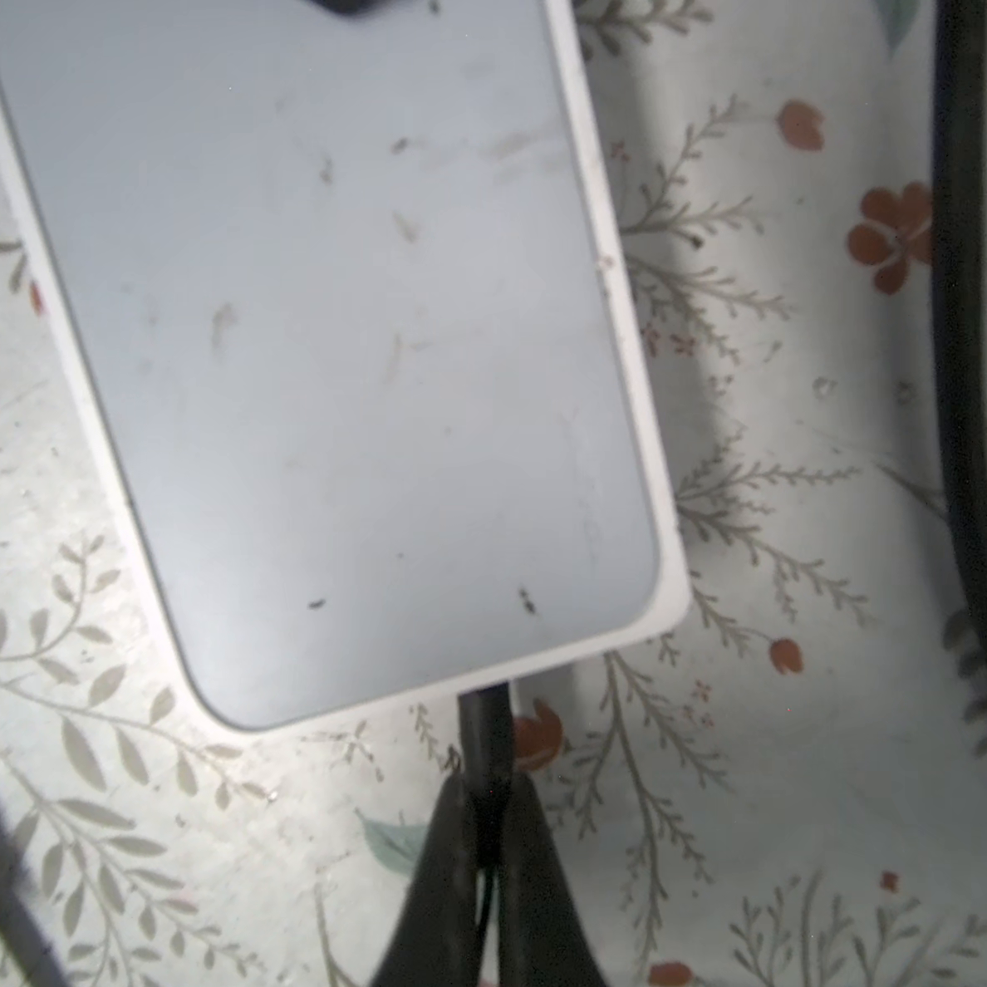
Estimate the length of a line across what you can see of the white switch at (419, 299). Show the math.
Real size ≈ 7.3 cm
Edges: (66, 378), (621, 255)
Size in the image = sqrt((621 - 66)^2 + (378 - 255)^2) = 568 px
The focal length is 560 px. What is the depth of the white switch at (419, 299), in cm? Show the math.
Depth = focal length * real size / size in the image = 560 * 7.3 / 568 = 7.2 cm
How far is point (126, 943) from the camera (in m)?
0.100
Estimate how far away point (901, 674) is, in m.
0.101
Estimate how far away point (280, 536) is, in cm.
7.5
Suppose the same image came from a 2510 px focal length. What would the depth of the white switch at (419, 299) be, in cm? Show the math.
Depth = focal length * real size / size in the image = 2510 * 7.3 / 568 = 32.3 cm
